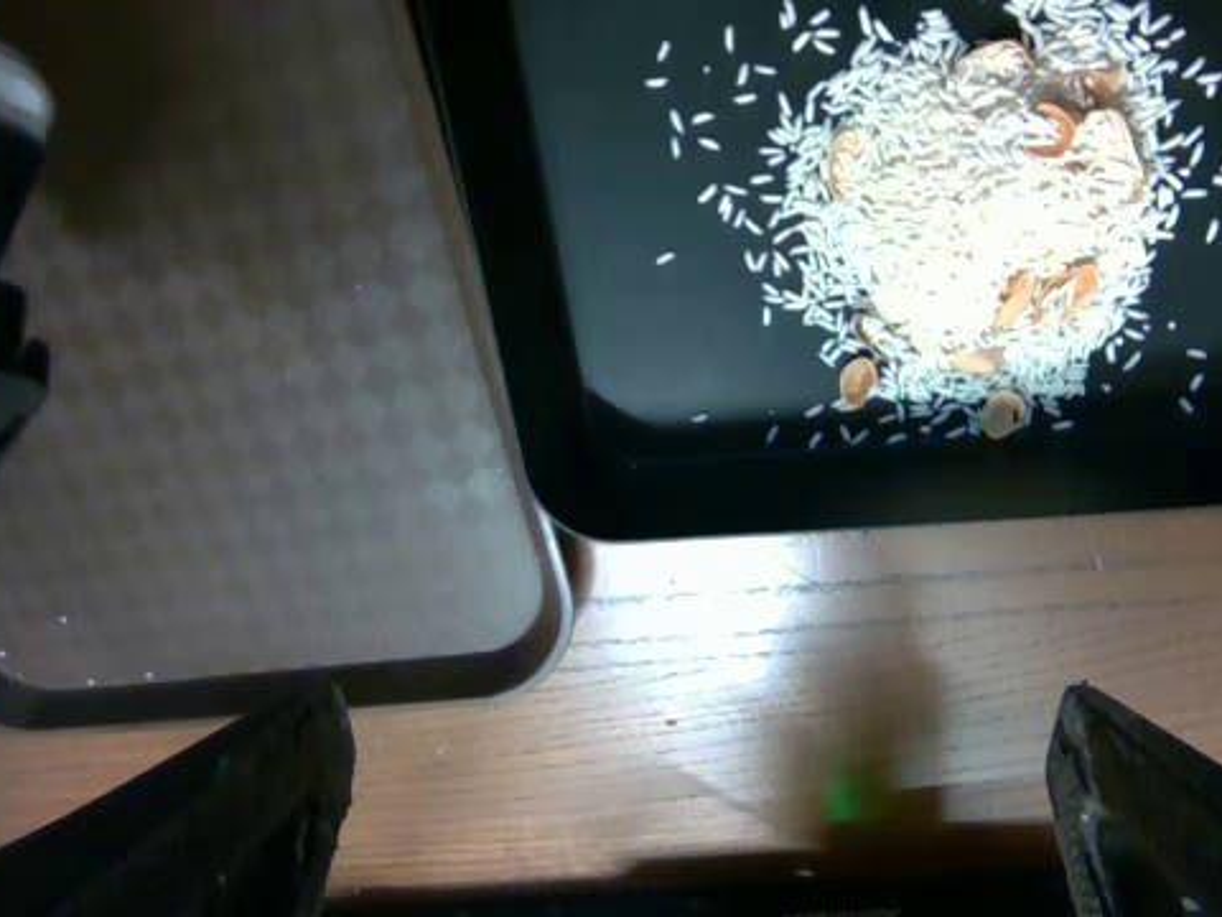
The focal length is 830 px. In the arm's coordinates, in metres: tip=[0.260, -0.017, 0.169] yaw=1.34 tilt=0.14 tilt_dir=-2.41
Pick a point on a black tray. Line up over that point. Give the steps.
Black tray: at (637, 347)
Where the gripper would land: (758, 371)
Offset right in the picture ≈ -0.038 m
Offset up in the picture ≈ 0.006 m
Picture right, in the arm's axes = (cos(yaw), sin(yaw)) = (cos(1.34), sin(1.34)) = (0.229, 0.973)
Picture up, in the arm's axes = (-sin(yaw), cos(yaw)) = (-0.973, 0.229)
Move = offset right · picture right + offset up · picture up = -0.038 · (0.229, 0.973) + 0.006 · (-0.973, 0.229) = (-0.015, -0.036) m
Goal = tip + move = (0.260, -0.017) + (-0.015, -0.036) = (0.245, -0.053) m
Length of the move = √((-0.015)² + (-0.036)²) = 0.039 m
Lined up before the move (within 0.02 m)? 0.039 ≥ 0.02, so no
